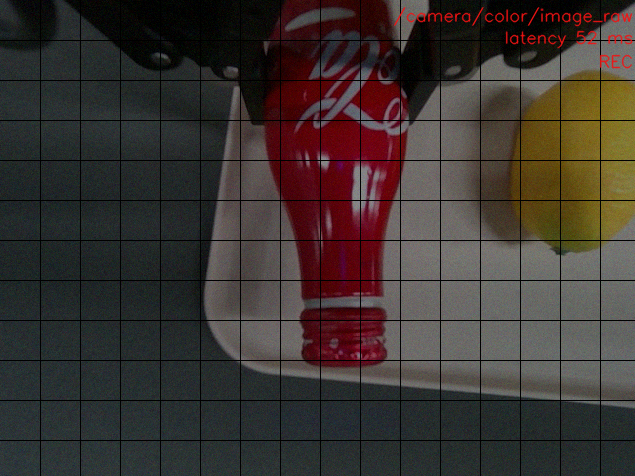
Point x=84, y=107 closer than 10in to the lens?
yes

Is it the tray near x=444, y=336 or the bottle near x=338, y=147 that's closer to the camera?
the bottle

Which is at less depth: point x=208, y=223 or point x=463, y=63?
point x=463, y=63

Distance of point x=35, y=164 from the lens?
7.2in

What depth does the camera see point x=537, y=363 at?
8.0in

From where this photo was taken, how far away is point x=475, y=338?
7.9in

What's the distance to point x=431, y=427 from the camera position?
7.8in

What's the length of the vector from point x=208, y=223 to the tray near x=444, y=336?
5.3in

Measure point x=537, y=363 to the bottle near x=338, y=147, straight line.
6.9in

